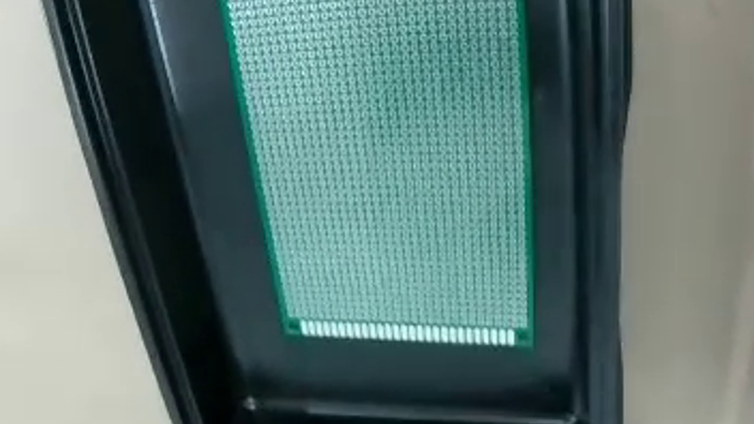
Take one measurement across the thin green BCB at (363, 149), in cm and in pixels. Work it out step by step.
Physical span ≈ 7.9 cm
Edges: (249, 157), (529, 139)
Apparent span = √((529 − 249)² + (157 − 139)²) = 281 px
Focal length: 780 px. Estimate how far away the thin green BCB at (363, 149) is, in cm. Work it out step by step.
Distance from the camera = focal length × physical span / apparent span = 780 × 7.9 / 281 = 21.9 cm
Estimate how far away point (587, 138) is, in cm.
17.7
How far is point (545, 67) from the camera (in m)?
0.184
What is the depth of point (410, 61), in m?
0.192
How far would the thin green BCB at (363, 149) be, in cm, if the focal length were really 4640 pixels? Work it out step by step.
Distance from the camera = focal length × physical span / apparent span = 4640 × 7.9 / 281 = 130.4 cm
